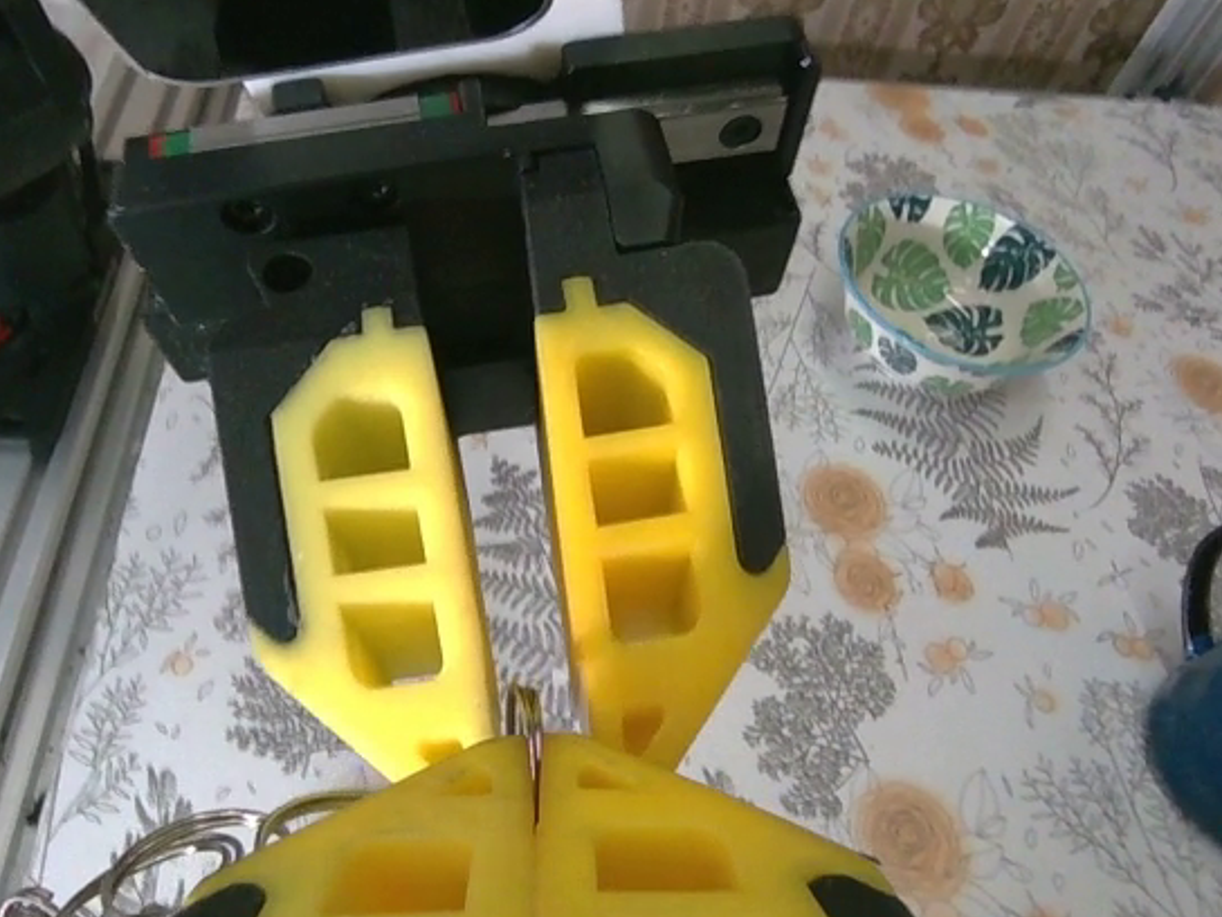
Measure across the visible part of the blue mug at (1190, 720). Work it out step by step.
Actual span ≈ 10.1 cm
Opposite edges: (1190, 558), (1190, 823)
Apparent span = 823 − 558 = 265 px
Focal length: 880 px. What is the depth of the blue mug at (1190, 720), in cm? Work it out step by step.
Depth = focal length × actual span / apparent span = 880 × 10.1 / 265 = 33.5 cm
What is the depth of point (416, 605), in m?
0.101
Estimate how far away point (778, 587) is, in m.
0.102
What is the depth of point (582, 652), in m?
0.100
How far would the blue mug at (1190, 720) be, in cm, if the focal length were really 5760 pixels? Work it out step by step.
Depth = focal length × actual span / apparent span = 5760 × 10.1 / 265 = 219.5 cm
